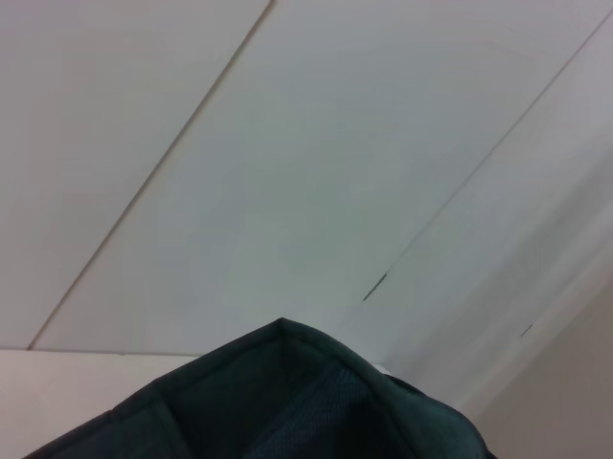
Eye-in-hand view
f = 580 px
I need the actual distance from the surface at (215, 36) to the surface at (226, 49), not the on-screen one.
1.2 cm
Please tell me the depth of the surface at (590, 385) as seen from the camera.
157.0 cm
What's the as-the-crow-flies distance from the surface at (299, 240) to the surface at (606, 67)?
42.3 cm
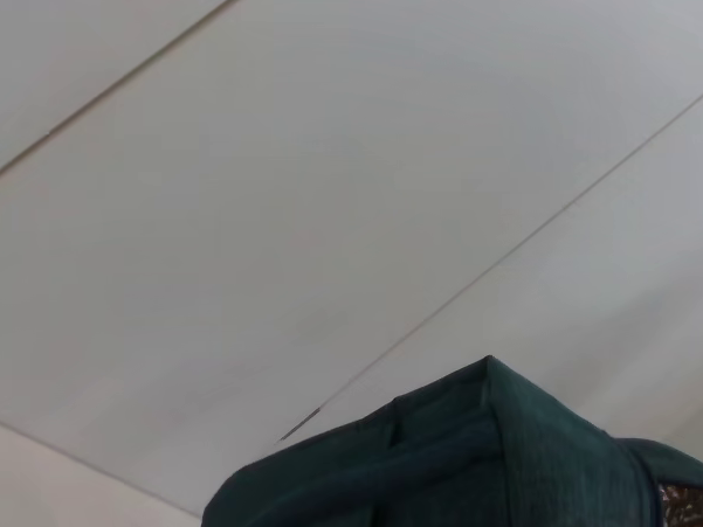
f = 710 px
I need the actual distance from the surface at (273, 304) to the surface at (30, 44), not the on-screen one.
25.1 cm
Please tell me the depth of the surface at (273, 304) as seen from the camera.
51.3 cm
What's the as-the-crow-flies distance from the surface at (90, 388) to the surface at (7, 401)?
5.0 cm
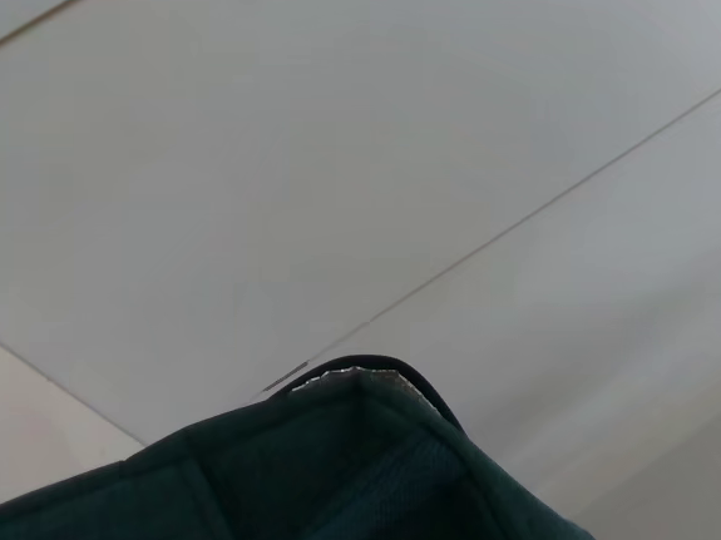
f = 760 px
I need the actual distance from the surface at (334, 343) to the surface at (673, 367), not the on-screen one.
74.6 cm
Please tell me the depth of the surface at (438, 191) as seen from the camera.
57.7 cm
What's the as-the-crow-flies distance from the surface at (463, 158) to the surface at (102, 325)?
27.9 cm
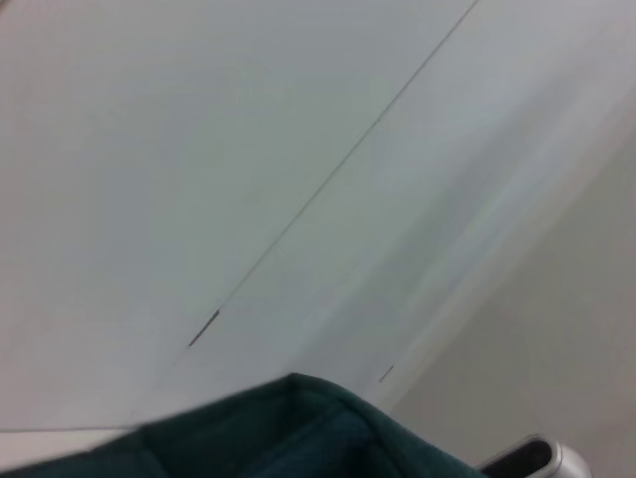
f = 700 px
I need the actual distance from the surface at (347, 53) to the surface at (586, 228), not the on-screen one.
127.0 cm
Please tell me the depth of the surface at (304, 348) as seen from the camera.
92.0 cm
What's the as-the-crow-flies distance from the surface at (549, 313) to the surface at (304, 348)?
92.2 cm
